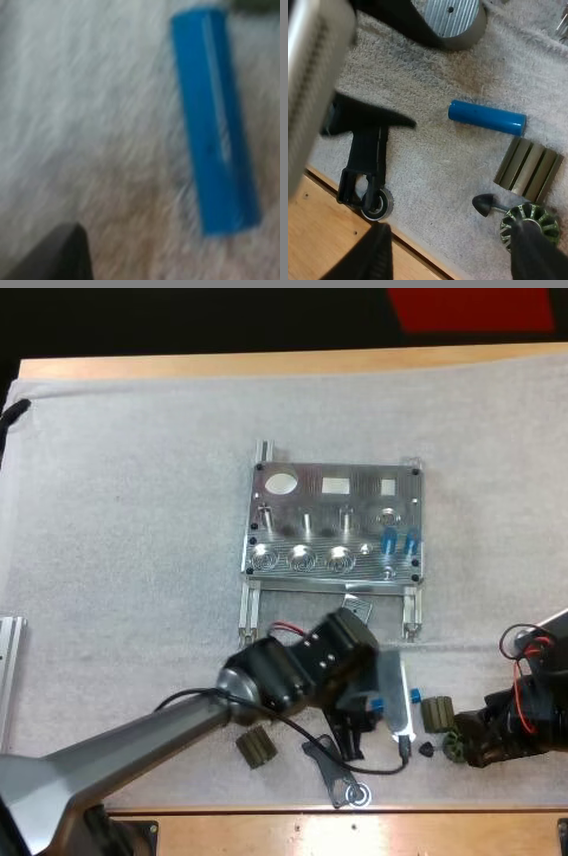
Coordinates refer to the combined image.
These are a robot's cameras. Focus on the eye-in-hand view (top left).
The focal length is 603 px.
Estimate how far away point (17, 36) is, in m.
0.20
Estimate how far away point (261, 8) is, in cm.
19.4
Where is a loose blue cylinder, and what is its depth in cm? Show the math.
Pixel: (213, 119)
Edges: (196, 8), (232, 234)
Span in pixels = sqrt((232 - 196)^2 + (234 - 8)^2) = 229 px
Real span: about 6.6 cm
Depth = focal length * real span / span in pixels = 603 * 6.6 / 229 = 17.4 cm
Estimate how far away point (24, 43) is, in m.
0.20
